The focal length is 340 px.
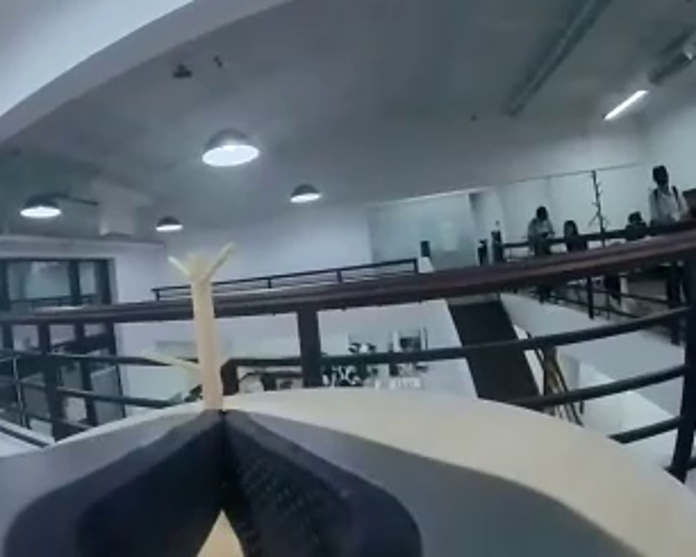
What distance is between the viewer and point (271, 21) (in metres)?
2.711

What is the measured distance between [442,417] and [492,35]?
4.710 m

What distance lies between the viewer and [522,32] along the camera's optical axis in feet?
12.270

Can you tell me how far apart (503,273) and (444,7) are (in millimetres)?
3578

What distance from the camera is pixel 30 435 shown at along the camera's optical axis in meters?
1.359

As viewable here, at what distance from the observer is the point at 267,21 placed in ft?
8.815

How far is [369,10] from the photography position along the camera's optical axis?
116.11 inches

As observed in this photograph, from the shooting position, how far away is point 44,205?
2941 mm

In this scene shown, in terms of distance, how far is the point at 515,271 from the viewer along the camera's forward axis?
999mm

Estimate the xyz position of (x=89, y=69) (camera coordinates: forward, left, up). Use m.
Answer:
(1.113, 1.143, 0.996)

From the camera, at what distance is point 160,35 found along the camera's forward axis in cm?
109.2

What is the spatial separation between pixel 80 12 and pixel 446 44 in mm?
4023

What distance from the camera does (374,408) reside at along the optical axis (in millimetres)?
723

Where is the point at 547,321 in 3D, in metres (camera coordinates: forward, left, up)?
(4.758, -2.736, -0.605)

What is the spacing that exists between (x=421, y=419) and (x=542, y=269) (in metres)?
0.596

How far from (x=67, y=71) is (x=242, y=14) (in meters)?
0.891

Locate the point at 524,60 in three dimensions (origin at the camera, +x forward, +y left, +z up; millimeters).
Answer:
(4318, -2634, 2871)
